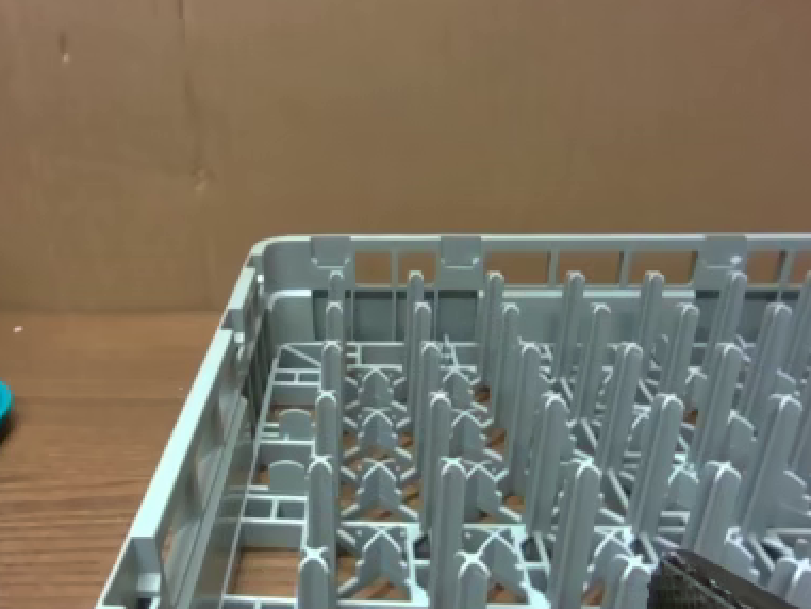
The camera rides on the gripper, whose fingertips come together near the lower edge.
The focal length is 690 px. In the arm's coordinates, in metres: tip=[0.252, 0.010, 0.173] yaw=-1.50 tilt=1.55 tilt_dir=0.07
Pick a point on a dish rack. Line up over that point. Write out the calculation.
Dish rack: at (701, 409)
Spot straight below the gripper: below the image
Offset right in the image ≈ 0.217 m
Offset up in the image ≈ 0.268 m
Image right, in the arm's axes = (cos(yaw), sin(yaw)) = (cos(-1.50), sin(-1.50)) = (0.071, -0.997)
Image up, in the arm's axes = (-sin(yaw), cos(yaw)) = (0.997, 0.071)
Move = offset right × image right + offset up × image up = 0.217 × (0.071, -0.997) + 0.268 × (0.997, 0.071) = (0.283, -0.197) m
Target = tip + move = (0.252, 0.010) + (0.283, -0.197) = (0.535, -0.187) m
Length of the move = √(0.283² + (-0.197)²) = 0.345 m
Lined up before moving (within 0.02 m)? 0.345 ≥ 0.02, so no
